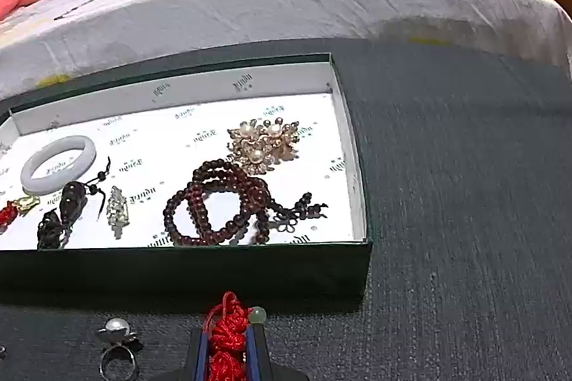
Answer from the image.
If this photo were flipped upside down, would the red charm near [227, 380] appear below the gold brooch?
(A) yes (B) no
B
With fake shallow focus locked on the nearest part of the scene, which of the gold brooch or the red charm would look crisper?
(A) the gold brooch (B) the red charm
B
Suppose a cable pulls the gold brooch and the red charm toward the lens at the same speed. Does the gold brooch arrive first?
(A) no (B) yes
A
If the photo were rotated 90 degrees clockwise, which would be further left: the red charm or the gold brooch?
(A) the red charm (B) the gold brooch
A
